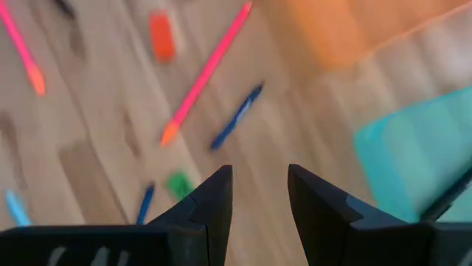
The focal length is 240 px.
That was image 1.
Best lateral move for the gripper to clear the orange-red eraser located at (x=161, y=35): right.
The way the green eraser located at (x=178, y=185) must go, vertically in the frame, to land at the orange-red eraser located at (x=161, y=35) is up.
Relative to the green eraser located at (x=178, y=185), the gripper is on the right.
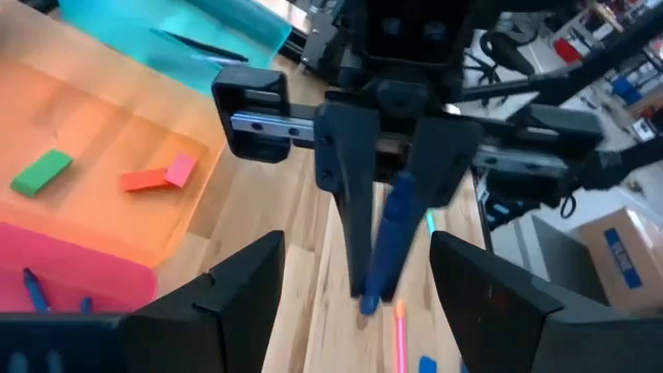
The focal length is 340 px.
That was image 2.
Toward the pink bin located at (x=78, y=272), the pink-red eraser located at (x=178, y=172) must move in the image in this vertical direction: down.
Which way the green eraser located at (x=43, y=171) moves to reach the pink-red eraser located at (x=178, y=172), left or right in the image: right.
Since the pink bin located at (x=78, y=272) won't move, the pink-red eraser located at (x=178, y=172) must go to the left in the image to meet it.
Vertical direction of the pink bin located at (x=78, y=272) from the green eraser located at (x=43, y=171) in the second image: down
